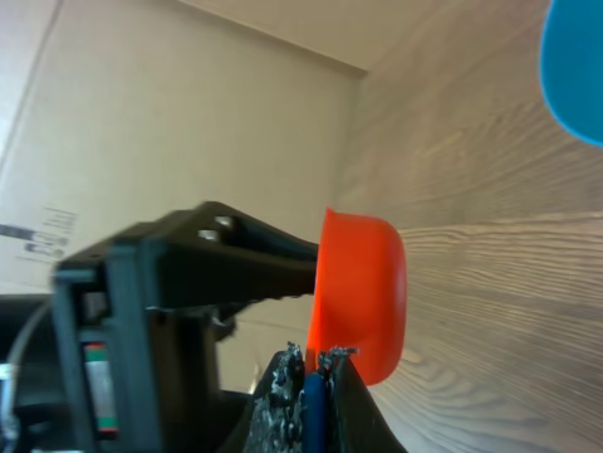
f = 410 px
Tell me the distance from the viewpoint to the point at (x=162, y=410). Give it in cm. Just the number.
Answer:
12.4
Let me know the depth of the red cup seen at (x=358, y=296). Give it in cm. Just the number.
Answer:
12.2
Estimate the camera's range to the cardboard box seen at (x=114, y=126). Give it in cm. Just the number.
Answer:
82.8
